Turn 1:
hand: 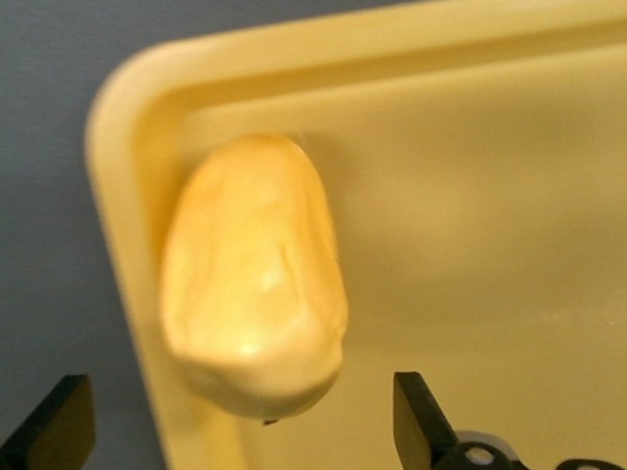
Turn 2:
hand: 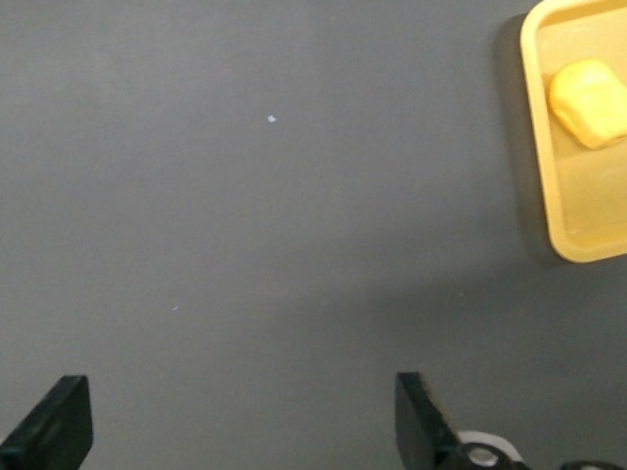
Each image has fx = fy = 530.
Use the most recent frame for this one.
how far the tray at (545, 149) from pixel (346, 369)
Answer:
about 12.1 inches
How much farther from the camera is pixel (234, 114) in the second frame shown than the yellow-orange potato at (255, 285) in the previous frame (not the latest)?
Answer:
14.1 inches
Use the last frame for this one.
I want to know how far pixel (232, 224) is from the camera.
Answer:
about 21.5 inches
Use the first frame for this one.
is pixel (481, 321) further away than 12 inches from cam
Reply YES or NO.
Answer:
NO
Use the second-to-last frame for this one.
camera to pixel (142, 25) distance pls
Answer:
about 7.3 inches
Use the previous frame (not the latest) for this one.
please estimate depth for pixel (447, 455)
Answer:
about 4.4 inches
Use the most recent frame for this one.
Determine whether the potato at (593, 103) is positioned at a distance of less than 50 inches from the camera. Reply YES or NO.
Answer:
YES
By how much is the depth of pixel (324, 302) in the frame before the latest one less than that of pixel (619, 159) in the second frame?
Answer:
15.4 inches
